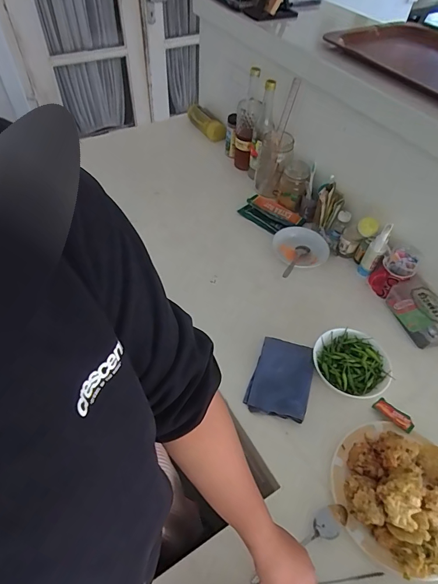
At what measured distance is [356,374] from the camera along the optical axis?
2.292 ft

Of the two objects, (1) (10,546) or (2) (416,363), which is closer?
(1) (10,546)

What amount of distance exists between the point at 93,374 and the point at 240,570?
18.72 inches

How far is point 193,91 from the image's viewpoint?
220.9 cm

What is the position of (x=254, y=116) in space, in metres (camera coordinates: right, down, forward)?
(0.104, -0.516, 1.077)

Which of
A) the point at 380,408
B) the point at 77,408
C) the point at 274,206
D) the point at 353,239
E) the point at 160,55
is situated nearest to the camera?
the point at 77,408

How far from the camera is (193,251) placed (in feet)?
3.002

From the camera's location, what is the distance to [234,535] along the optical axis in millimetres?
567

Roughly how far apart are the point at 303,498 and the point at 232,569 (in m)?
0.149

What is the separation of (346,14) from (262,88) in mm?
369

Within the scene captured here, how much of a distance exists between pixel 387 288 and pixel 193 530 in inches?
27.37

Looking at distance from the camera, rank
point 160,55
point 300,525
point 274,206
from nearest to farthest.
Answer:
point 300,525, point 274,206, point 160,55

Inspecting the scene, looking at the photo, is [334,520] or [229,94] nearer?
[334,520]

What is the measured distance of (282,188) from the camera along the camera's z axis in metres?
1.044

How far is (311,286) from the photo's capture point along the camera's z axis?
35.90 inches

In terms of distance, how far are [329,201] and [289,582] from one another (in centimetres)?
79.2

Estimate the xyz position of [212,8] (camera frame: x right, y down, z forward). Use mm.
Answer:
(-20, -848, 1097)

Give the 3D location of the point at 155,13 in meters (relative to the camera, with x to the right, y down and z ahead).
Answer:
(-0.313, -1.365, 1.798)

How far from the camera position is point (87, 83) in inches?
77.04

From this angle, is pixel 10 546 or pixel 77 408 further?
pixel 77 408

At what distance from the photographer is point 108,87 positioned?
2.010 metres

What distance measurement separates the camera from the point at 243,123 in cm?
108.7

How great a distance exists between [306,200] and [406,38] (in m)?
0.464
